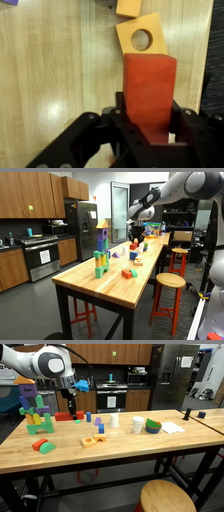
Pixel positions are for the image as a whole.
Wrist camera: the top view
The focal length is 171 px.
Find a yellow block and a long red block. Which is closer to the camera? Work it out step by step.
Yellow block: pixel (158, 38), depth ≈ 29.6 cm
Long red block: pixel (150, 77), depth ≈ 13.1 cm
Compare the depths: 13.1 < 29.6
Closer to the camera: long red block
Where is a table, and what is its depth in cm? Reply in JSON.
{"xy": [55, 58], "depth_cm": 33.4}
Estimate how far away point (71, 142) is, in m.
0.091
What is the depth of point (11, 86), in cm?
35.4
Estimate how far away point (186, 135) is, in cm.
10.3
